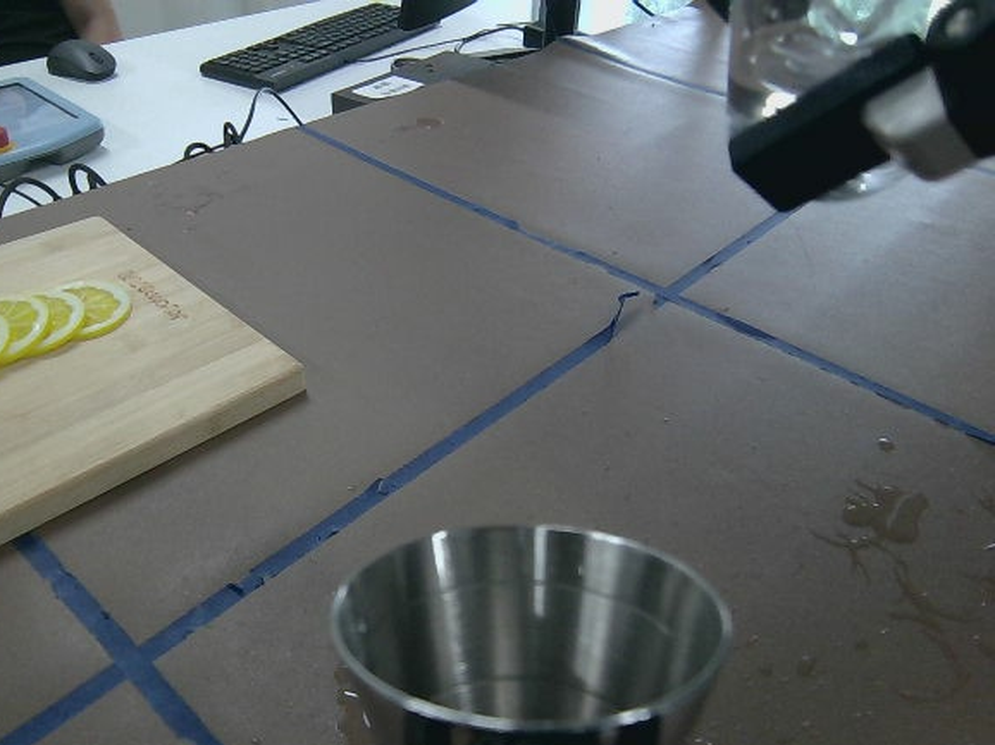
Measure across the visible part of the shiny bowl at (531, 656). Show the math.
Real size ≈ 5.1 cm
Opposite edges: (348, 675), (718, 675)
Size in pixels = 718 - 348 = 370 px
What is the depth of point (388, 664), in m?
0.141
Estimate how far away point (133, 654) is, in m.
0.315
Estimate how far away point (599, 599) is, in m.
0.156
